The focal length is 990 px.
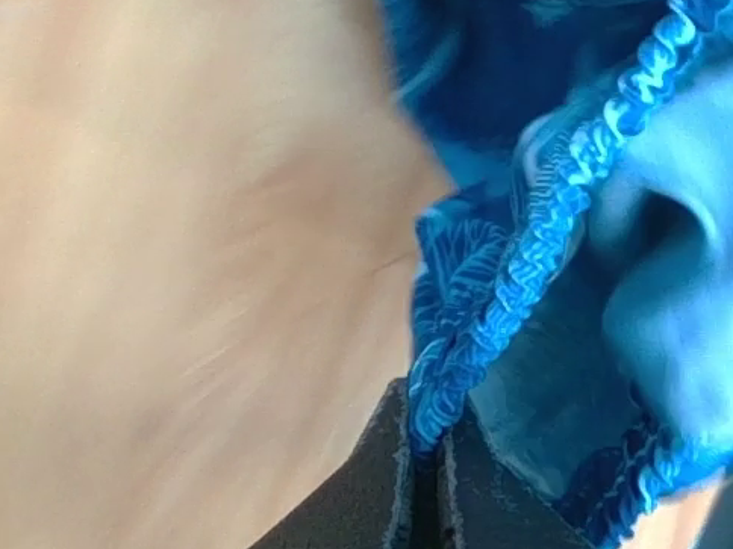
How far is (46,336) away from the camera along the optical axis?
0.292 metres

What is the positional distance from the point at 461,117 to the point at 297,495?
12.3 centimetres

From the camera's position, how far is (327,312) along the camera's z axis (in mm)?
295

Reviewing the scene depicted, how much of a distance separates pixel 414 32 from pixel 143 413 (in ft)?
0.445

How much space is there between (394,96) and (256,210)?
5.3cm

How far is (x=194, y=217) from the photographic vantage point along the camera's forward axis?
291mm

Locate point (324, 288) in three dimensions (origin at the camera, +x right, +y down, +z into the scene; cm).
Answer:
(-1.2, 0.4, 29.5)

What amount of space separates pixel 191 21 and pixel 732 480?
21.9 centimetres

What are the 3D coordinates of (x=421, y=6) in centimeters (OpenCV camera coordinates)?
(1.6, -7.4, 27.2)

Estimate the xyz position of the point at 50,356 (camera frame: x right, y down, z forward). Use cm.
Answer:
(-9.1, 2.4, 29.2)

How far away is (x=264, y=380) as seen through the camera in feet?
0.969

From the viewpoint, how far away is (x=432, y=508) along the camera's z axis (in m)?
0.102

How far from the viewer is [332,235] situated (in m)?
0.294

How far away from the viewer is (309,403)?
296 millimetres

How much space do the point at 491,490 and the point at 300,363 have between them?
199mm

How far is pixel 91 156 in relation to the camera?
289mm

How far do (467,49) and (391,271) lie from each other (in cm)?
6.9

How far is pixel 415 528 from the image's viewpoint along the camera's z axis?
9.0 centimetres
